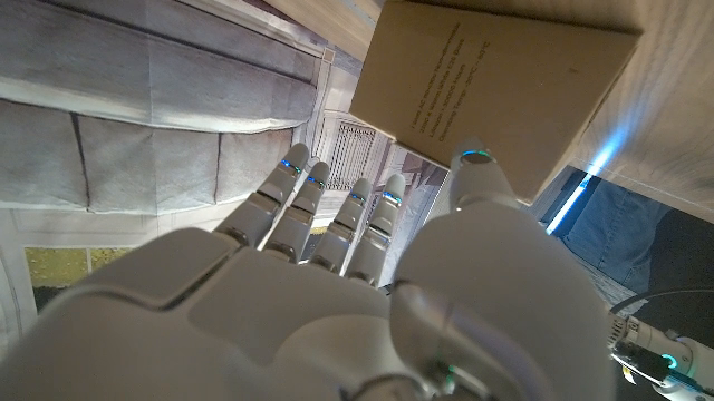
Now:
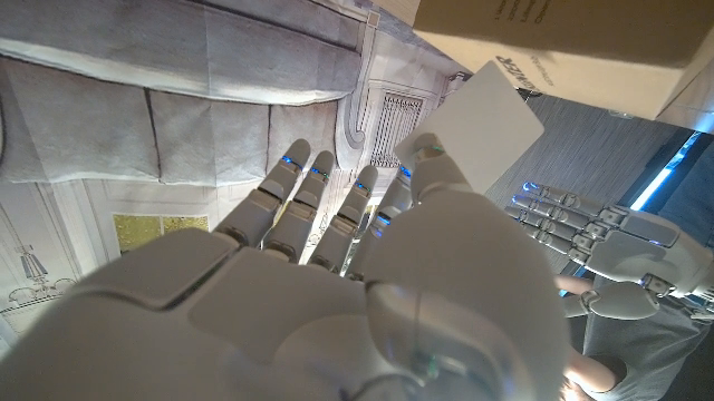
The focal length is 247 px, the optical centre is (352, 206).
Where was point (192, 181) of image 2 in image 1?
[128, 209]
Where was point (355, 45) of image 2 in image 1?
[310, 78]
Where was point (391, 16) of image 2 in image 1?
[345, 53]
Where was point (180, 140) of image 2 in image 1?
[114, 168]
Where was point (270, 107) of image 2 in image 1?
[220, 135]
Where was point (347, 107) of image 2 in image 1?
[302, 134]
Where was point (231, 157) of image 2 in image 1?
[175, 185]
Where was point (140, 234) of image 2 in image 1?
[60, 268]
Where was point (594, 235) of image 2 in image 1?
hidden
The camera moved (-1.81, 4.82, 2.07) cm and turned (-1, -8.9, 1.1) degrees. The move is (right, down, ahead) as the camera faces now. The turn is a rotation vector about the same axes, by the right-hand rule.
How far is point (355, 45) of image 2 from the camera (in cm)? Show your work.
Match in image 1: (310, 78)
Lens distortion: small, but non-square pixels can throw off triangulation
Estimated depth ≈ 52.8 cm
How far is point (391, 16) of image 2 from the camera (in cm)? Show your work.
Match in image 1: (345, 53)
Lens distortion: small, but non-square pixels can throw off triangulation
Estimated depth ≈ 53.8 cm
